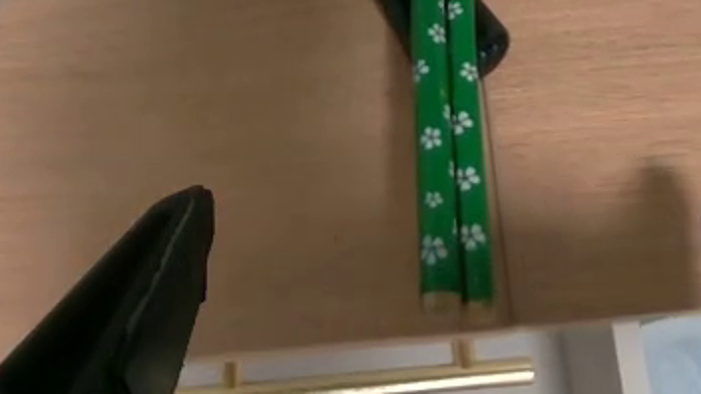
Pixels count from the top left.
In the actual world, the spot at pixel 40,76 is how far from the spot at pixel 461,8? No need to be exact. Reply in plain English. About 108 mm, straight-line.
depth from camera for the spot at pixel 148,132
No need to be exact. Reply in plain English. That's 169 mm.
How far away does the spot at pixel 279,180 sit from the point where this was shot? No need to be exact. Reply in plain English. That's 162 mm.
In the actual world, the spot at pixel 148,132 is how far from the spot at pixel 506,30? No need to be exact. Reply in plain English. The distance is about 94 mm.
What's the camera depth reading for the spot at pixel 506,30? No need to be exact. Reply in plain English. It's about 163 mm away.
